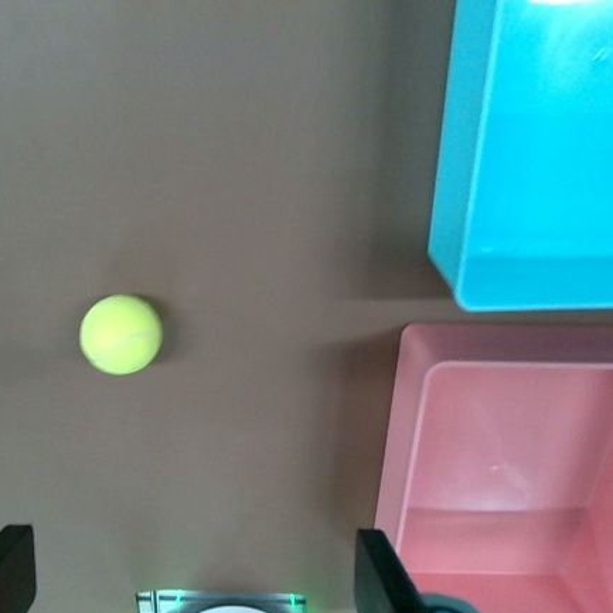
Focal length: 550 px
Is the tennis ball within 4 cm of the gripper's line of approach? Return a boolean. False
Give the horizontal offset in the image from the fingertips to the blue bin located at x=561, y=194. It's 28.3 cm to the right.
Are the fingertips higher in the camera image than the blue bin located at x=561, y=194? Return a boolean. False.
